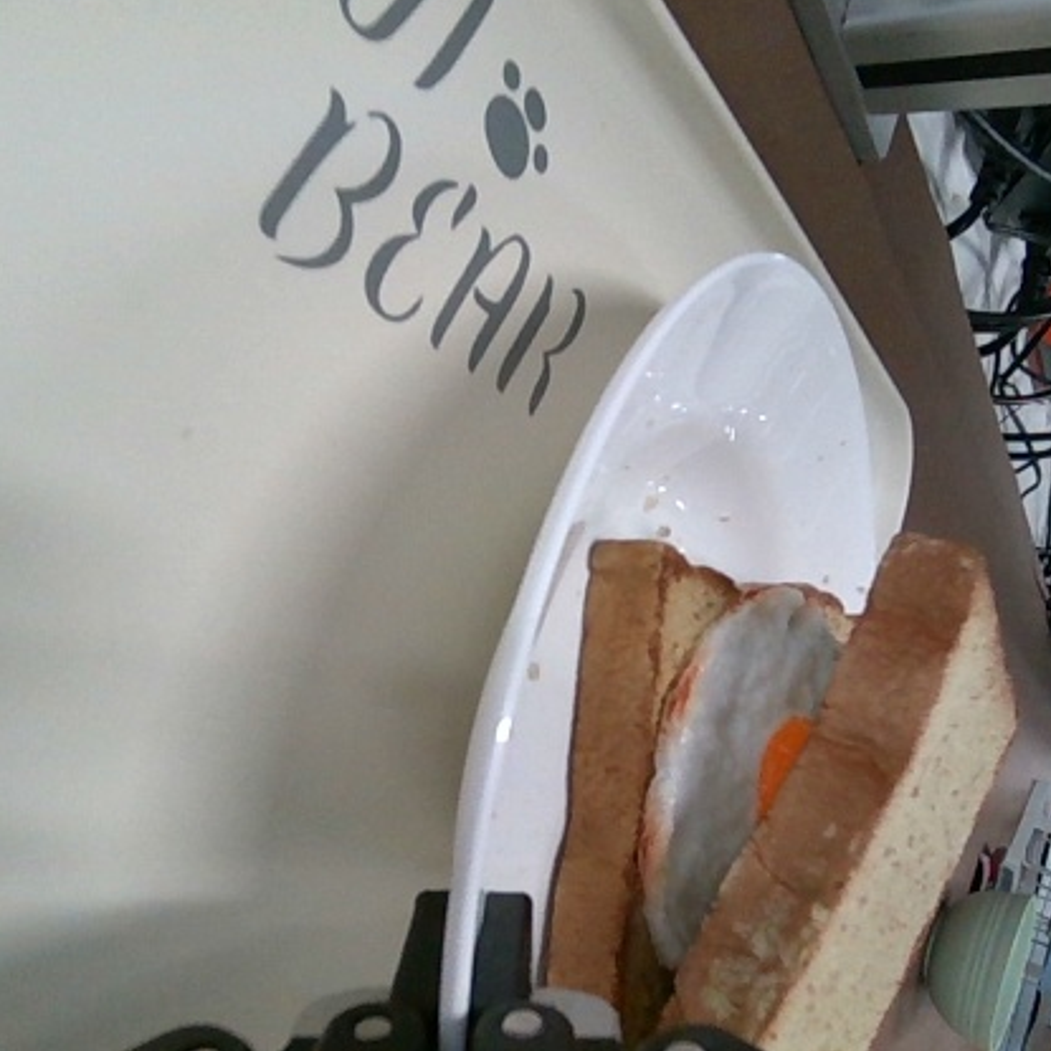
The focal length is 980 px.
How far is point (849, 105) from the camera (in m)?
0.30
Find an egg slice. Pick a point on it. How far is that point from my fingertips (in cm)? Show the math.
Where the fingertips would meet: pixel (470, 949), depth ≈ 16.4 cm
Egg slice: pixel (740, 758), depth ≈ 19.4 cm
Ahead = object depth − fingertip depth = 19.4 − 16.4 = 3.0 cm
Right of the fingertips ≈ 5.1 cm
Down from the fingertips ≈ -2.7 cm
Total distance = √(ahead² + right² + down²) = √(3.0² + 5.1² + (-2.7)²) = 6.5 cm
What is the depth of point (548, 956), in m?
0.20
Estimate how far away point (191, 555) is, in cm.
14.5
